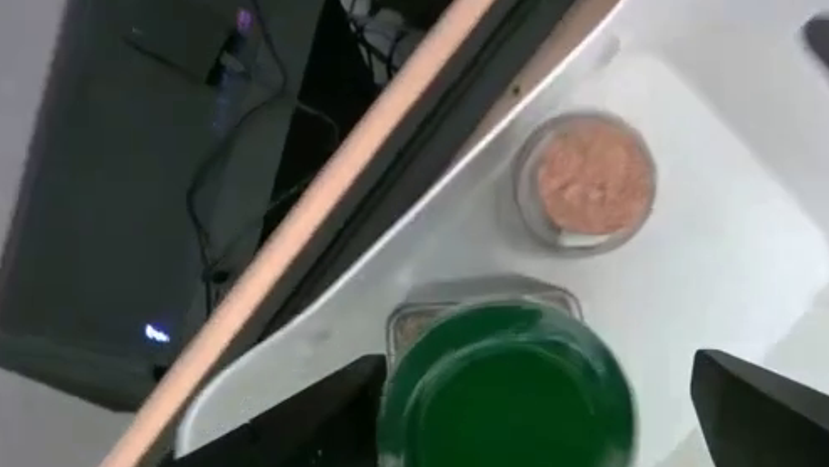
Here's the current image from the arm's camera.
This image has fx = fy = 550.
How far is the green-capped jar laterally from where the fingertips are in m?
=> left by 0.007 m
